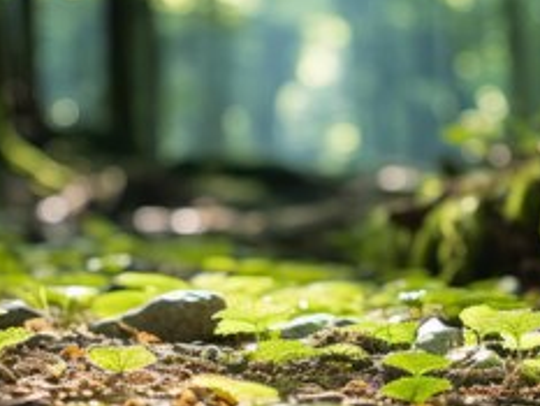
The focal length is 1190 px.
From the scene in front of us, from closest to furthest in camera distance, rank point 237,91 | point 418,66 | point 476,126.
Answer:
point 476,126, point 418,66, point 237,91

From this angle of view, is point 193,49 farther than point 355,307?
Yes

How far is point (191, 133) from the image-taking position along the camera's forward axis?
51601 mm

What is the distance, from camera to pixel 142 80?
2447 cm

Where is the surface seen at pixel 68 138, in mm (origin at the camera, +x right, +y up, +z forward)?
(-2597, 835, 15509)

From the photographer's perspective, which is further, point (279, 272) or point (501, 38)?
point (501, 38)

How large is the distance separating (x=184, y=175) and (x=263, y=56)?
159 feet

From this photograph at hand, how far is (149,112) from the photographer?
77.4 ft

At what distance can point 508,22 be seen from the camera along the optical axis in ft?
81.6

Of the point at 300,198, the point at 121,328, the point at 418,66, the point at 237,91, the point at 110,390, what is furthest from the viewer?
the point at 237,91

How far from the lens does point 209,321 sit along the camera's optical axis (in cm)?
442

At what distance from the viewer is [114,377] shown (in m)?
3.56

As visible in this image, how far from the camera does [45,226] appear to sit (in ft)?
30.5

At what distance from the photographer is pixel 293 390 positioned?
350 centimetres

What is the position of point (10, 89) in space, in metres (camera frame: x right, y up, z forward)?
(-3.20, 1.40, 14.88)

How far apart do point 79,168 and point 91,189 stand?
4.77 feet

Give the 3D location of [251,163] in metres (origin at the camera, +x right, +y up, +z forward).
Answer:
(-0.24, 0.52, 15.80)

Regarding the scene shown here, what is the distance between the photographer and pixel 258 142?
178 ft

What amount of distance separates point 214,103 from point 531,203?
35440mm

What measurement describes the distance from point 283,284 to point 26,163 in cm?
559

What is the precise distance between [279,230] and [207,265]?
413 cm

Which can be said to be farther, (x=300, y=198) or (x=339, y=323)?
(x=300, y=198)

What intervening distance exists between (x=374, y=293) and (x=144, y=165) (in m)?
8.40
